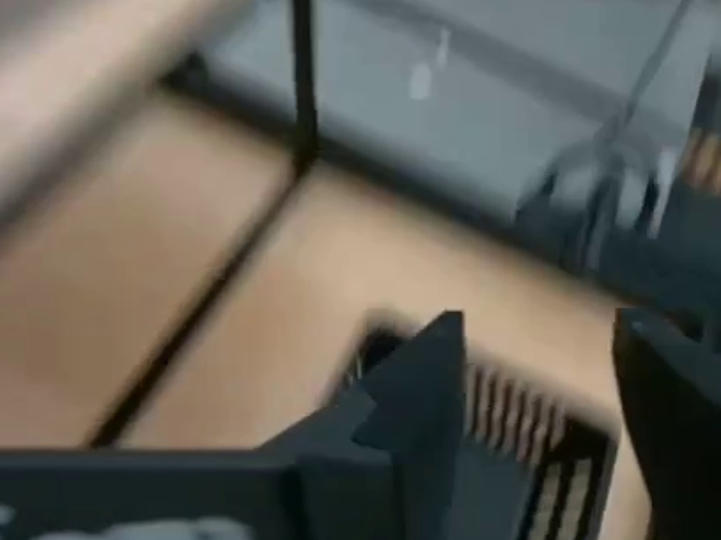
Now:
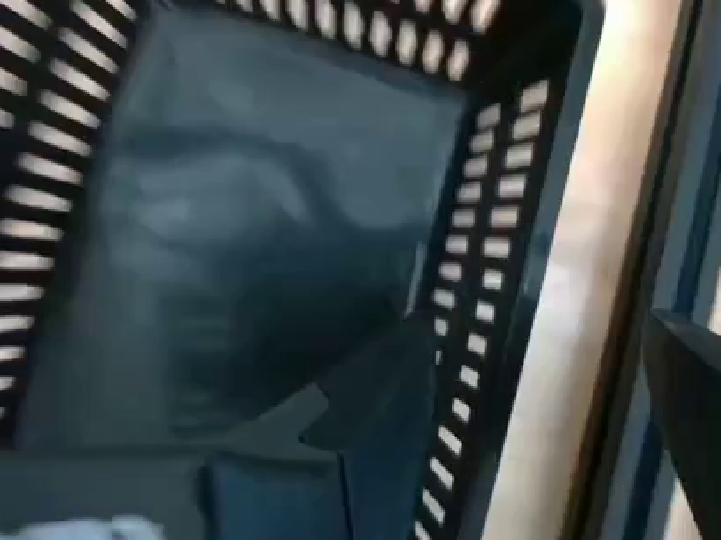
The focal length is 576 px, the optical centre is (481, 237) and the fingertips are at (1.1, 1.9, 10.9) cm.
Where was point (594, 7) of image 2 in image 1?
[616, 436]
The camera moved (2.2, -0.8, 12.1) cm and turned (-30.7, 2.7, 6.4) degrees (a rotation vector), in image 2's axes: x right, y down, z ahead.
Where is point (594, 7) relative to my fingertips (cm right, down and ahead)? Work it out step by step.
Same point in image 1: (616, 436)
Lens distortion: too large to triangulate
Depth by eye ≈ 11.8 cm
Right of the camera = (x - centre x) × depth / focal length = (594 - 481) × 11.8 / 576 = 2.3 cm
Down from the camera = (y - centre y) × depth / focal length = (7 - 237) × 11.8 / 576 = -4.7 cm
Offset = (right, down, depth) - fingertips = (2.3, -4.7, 11.8) - (1.1, 1.9, 10.9) = (1.2, -6.6, 0.9) cm
Would the fingertips close on that exact spot? no
